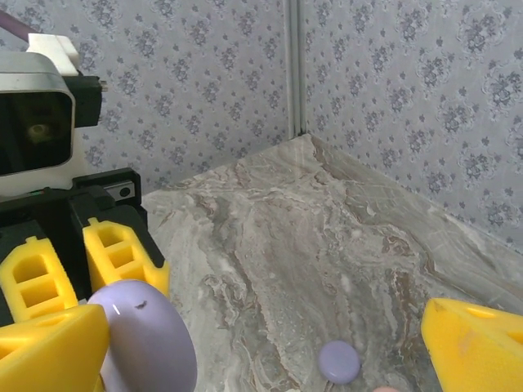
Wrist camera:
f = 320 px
- If you measured straight from the point at (244, 27) to the point at (113, 301) with a ruler, what would you get in millimetres? Leave out the unit.
= 752
- Estimate the depth separation of the point at (107, 42) relative to the point at (452, 98). Report lengths in millimetres. Leave out the unit.
= 81
- how far away is the point at (113, 301) from the camera in this shot
Report lengths in millimetres. Leave out the unit.
= 103
- How far does the lilac disc @ (339, 362) lie from the point of view of this shot in millimetres? Leave out the unit.
= 376
- distance camera the point at (189, 287)
Report lengths in millimetres. Leave out the unit.
= 507
